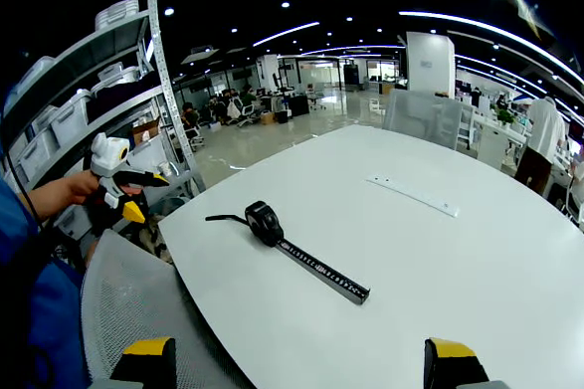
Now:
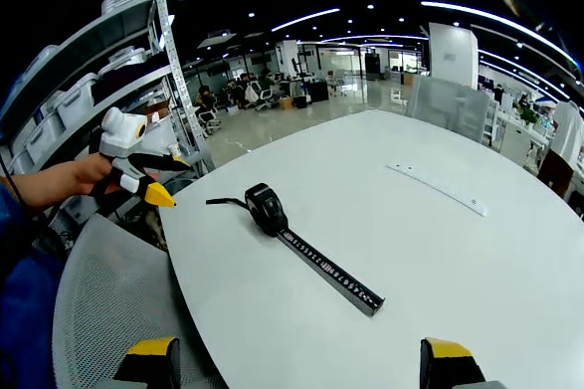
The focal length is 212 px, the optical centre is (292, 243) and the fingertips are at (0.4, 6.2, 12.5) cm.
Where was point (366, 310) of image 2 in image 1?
[356, 300]
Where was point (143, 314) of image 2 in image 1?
[159, 319]
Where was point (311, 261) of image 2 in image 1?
[307, 264]
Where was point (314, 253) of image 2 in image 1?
[309, 257]
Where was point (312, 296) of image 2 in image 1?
[310, 294]
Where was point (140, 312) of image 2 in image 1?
[156, 317]
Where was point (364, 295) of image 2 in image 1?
[353, 288]
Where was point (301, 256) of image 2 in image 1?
[298, 261]
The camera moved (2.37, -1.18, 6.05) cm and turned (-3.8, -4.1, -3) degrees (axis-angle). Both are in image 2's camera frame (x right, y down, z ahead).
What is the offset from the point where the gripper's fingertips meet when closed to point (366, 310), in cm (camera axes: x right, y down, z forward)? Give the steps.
In image 1: (356, 300)
Lens distortion: small
With the camera's turn undone = (356, 300) rotated by (3.8, 4.1, 3) degrees = (369, 290)
Parallax in y = 290 - 310 = -20 px
Pixels from centre = 290 - 243 = 47 px
Depth = (focal length * move down - pixels from centre * move ahead) / parallax = (212 * (-1.18) - 47 * 6.05) / (-20) = (-250.16 - 284.35) / (-20) = -534.51 / (-20) = 26.7 cm
Right of the camera ~ 10.1 cm
Down from the camera ~ 9.1 cm
From the fingertips = (right, down, depth) - fingertips = (10.1, 9.1, 26.7) - (0.4, 6.2, 12.5) = (9.7, 2.9, 14.2) cm
Between the fingers? no
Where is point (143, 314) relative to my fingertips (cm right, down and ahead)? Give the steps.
In image 1: (159, 319)
Lens distortion: too large to triangulate
Depth ~ 25.2 cm
Right of the camera ~ -22.9 cm
Down from the camera ~ 10.9 cm
From the fingertips = (right, down, depth) - fingertips = (-22.9, 10.9, 25.2) - (0.4, 6.2, 12.5) = (-23.3, 4.7, 12.7) cm
Between the fingers? no
